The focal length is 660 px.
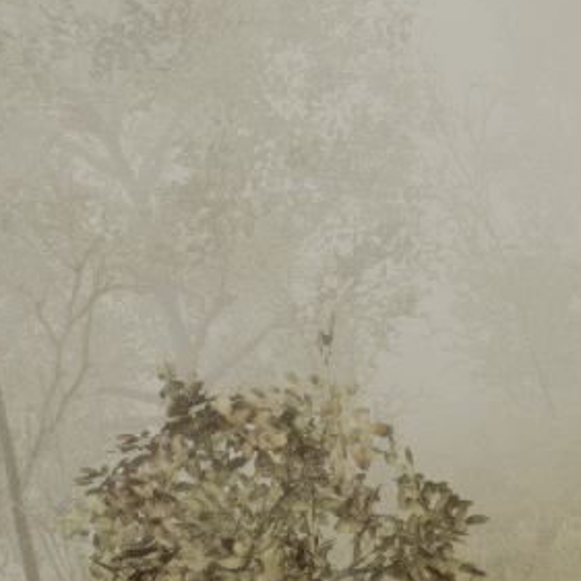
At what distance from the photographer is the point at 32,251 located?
1334 cm

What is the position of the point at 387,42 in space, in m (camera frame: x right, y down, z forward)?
(2.02, -5.07, 12.92)

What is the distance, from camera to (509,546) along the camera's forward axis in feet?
26.5

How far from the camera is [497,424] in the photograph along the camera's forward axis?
19.2 meters

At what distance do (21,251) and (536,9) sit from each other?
22.8 metres

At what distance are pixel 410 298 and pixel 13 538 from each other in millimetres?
8103

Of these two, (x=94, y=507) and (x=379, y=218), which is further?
(x=379, y=218)

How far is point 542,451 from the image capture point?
1330 cm

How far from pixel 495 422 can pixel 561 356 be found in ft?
9.90

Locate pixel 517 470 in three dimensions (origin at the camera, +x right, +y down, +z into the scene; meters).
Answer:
(4.46, 3.44, 12.59)

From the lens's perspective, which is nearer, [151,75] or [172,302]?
[151,75]

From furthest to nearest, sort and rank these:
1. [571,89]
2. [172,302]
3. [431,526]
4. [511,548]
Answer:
1. [571,89]
2. [172,302]
3. [511,548]
4. [431,526]

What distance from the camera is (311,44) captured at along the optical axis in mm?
15989

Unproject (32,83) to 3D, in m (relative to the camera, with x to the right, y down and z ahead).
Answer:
(-3.57, -2.97, 9.79)

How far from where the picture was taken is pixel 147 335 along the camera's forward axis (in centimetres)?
1966

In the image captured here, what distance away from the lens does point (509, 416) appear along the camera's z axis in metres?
19.8

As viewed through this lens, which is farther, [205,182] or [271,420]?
[205,182]

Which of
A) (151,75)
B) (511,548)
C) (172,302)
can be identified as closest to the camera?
(511,548)

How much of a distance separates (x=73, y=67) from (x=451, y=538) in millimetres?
13475

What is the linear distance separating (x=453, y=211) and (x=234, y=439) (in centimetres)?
1201

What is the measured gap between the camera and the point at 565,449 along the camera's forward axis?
12.8m

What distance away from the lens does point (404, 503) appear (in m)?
4.59

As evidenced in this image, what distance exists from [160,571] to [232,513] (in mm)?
1004
